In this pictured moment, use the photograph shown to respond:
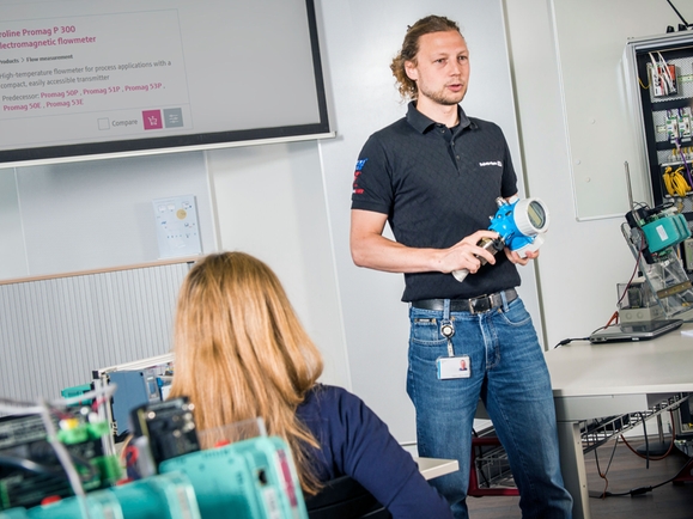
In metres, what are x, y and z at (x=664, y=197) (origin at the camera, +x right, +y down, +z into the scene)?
(1.59, -0.31, 4.16)

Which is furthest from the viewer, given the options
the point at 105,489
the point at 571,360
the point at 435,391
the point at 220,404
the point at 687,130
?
the point at 687,130

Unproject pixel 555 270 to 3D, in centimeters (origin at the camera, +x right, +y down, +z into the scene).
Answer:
(112, 6, 449)

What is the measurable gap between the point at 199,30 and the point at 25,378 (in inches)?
75.0

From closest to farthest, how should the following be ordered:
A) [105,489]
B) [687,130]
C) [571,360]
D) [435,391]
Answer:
[105,489]
[435,391]
[571,360]
[687,130]

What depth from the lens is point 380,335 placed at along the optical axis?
14.6 ft

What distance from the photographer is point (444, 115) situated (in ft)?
8.27

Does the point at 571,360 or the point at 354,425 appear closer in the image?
the point at 354,425

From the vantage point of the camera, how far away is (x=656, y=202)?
419 cm

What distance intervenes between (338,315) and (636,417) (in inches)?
70.5

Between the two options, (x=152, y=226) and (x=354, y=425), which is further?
(x=152, y=226)

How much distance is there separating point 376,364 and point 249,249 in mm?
1061

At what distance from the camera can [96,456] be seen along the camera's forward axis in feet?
2.86

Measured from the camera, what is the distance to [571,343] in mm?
3255

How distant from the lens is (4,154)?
402 cm

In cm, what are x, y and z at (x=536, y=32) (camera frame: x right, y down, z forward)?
(102, -122, 449)

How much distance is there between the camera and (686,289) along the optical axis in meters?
3.36

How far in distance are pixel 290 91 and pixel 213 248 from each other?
1038 millimetres

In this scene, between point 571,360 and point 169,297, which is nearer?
point 571,360

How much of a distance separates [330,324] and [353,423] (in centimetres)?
329

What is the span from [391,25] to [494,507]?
2.47m

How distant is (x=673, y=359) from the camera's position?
8.25ft

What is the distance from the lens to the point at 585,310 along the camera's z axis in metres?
4.46
